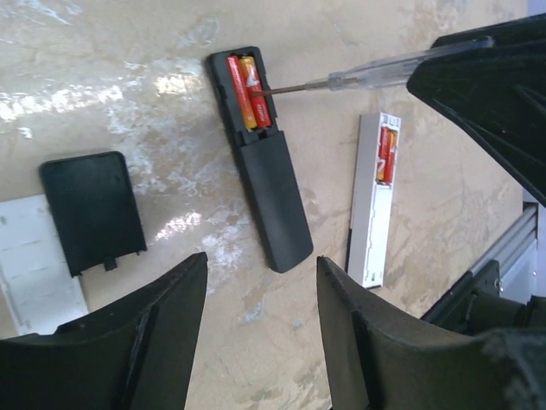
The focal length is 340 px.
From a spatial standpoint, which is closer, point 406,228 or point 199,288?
point 199,288

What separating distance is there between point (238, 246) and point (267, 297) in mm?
49

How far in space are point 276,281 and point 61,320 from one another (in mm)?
138

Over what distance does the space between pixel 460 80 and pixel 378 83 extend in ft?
0.117

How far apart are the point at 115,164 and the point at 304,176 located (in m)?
0.136

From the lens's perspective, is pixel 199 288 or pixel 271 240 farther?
pixel 271 240

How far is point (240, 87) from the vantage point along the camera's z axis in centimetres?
20.4

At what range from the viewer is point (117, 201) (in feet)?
0.567

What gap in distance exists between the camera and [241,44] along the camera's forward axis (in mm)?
213

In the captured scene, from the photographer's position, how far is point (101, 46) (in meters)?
0.167

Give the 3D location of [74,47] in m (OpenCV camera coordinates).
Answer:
(-0.094, -0.075, 0.160)

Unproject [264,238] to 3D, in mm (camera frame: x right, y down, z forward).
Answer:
(-6, 23, 235)

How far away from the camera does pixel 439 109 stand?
0.435ft

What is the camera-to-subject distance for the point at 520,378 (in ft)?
0.101

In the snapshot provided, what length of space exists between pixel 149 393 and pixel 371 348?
2.13 inches

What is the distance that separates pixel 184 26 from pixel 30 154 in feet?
0.343

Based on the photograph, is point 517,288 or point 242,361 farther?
point 517,288

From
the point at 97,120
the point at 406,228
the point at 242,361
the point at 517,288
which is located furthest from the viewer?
the point at 517,288

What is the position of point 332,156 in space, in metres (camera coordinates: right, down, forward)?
(0.048, -0.040, 0.274)

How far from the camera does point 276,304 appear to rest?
0.256 metres

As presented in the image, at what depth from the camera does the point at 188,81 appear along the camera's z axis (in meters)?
0.195

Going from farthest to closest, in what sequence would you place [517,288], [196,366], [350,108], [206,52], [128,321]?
[517,288] → [350,108] → [196,366] → [206,52] → [128,321]

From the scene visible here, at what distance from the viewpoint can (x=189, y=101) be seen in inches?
7.76
